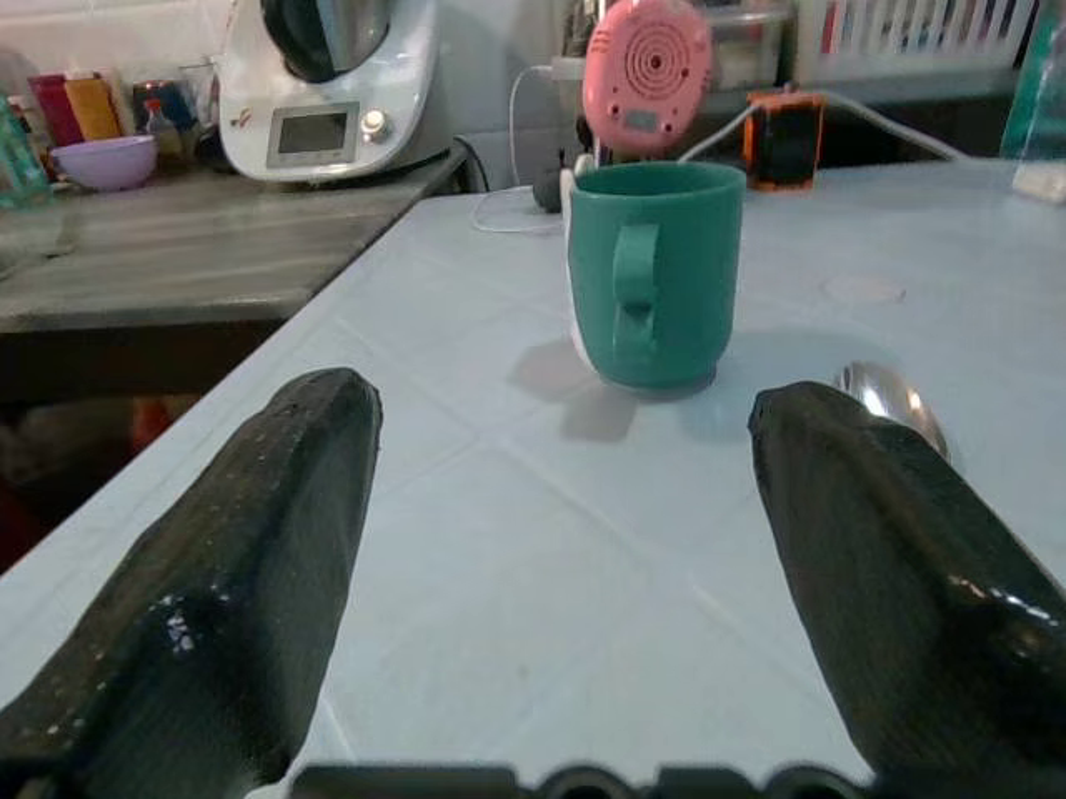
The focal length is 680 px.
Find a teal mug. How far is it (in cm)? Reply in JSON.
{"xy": [653, 257], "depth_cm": 25.1}
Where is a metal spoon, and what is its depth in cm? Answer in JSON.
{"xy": [871, 383], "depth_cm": 26.4}
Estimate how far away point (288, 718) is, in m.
0.07
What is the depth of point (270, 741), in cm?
6.6
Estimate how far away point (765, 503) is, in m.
0.10
